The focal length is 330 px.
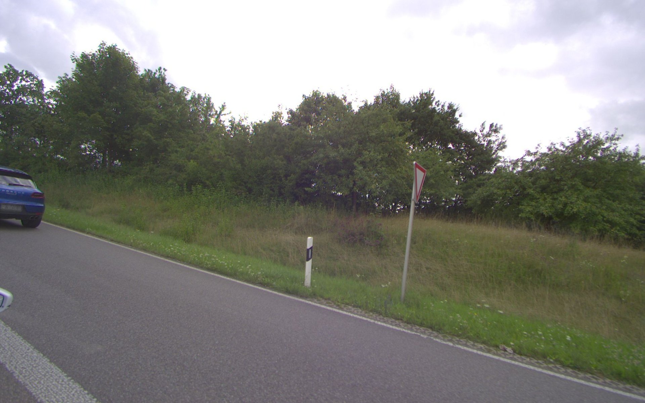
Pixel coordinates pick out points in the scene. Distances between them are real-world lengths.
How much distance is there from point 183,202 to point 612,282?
715 inches

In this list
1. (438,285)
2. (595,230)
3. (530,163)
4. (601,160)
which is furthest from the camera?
(530,163)

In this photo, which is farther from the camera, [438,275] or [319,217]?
[319,217]

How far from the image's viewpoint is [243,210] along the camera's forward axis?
16.0m

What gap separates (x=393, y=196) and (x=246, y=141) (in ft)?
32.9

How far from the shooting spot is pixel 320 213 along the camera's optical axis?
14302mm

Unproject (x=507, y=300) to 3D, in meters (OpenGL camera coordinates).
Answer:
(4.66, -2.20, -8.41)

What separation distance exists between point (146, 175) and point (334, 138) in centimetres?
1220

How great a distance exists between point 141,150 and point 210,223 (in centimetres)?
1156

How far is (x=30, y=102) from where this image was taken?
27.9m

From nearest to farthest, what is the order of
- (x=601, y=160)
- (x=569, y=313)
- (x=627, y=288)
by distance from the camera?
(x=569, y=313) → (x=627, y=288) → (x=601, y=160)

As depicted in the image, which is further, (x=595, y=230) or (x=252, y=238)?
(x=595, y=230)

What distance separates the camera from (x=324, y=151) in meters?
15.6

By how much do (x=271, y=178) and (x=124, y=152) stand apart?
50.5ft

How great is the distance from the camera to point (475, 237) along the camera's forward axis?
1245cm

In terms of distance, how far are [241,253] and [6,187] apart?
20.1 ft

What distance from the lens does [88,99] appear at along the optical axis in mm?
21578

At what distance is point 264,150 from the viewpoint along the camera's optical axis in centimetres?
1773

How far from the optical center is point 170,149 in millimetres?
20628

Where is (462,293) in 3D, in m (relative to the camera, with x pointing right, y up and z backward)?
(3.48, -2.02, -8.35)

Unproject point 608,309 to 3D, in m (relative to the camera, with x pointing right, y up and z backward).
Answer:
(7.30, -2.44, -8.50)

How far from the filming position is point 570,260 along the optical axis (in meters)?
11.0

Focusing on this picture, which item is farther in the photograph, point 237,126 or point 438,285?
point 237,126
